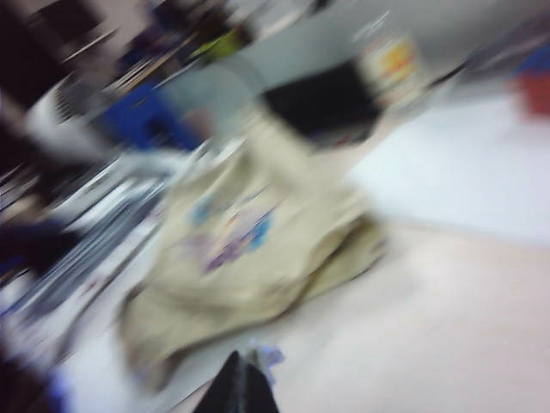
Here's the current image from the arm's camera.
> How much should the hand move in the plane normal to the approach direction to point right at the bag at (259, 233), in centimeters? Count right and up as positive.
-2, -19
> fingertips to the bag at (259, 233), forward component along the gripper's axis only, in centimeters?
32
